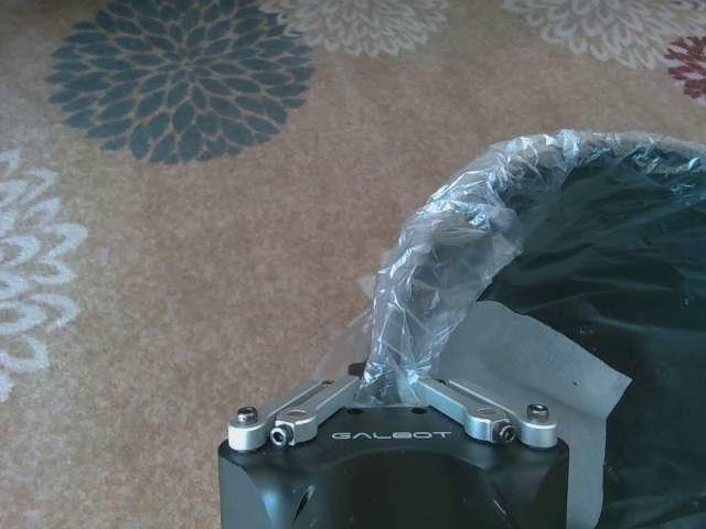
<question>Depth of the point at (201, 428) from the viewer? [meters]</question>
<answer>Roughly 0.432 m.</answer>
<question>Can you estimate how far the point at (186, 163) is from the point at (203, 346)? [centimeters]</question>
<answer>Best guess: 25.1 cm.</answer>
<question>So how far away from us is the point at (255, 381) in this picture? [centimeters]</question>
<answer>About 45.8 cm.</answer>
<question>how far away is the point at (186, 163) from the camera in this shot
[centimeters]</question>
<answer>56.8 cm from the camera.</answer>
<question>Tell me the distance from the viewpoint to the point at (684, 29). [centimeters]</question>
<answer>Maybe 82.4 cm.</answer>
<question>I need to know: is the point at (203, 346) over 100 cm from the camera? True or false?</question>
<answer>false</answer>
